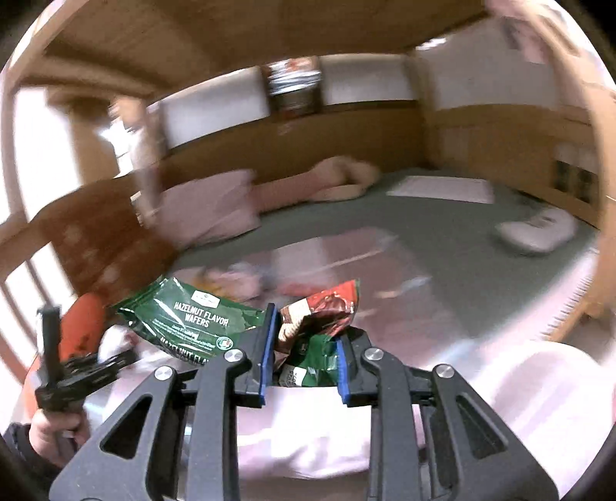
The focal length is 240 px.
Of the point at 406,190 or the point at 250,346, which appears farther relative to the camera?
the point at 406,190

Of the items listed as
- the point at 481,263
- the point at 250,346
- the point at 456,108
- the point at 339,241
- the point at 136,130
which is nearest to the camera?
the point at 250,346

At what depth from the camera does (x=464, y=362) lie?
0.28 m

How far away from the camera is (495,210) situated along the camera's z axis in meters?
0.70

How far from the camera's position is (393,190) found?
113.3 centimetres

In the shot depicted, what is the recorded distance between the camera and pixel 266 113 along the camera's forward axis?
1.38 metres

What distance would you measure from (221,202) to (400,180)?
3.232 ft

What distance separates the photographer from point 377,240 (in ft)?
2.18

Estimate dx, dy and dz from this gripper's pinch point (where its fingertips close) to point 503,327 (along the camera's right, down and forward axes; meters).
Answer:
(0.364, 0.105, 0.178)

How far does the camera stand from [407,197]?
39.41 inches

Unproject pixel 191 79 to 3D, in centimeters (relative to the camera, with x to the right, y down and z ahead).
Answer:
(-70.9, -106.3, 105.7)

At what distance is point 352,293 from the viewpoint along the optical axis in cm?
10.2

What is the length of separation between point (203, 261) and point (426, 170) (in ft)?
4.75

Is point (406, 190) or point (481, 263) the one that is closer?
point (481, 263)

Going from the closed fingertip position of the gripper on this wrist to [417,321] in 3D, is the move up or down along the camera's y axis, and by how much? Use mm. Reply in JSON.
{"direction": "down", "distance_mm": 93}

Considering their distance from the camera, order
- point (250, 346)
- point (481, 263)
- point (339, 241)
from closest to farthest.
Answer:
point (250, 346) < point (481, 263) < point (339, 241)

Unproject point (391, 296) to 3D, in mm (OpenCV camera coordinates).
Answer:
(179, 95, 467)

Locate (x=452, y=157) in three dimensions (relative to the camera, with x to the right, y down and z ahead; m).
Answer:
(0.983, -0.619, 1.271)

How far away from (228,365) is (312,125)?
5.150 ft

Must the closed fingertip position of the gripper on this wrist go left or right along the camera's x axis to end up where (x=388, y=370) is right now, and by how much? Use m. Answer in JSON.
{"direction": "right", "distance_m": 0.026}

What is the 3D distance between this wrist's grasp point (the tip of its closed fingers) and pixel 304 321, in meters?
0.03

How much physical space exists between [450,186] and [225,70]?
1471mm

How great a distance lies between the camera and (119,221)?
2.280 ft

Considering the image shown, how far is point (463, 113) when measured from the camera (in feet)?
3.31

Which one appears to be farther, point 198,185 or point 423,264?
point 198,185

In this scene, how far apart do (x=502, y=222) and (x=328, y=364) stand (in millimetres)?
869

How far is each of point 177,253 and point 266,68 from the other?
1.34 m
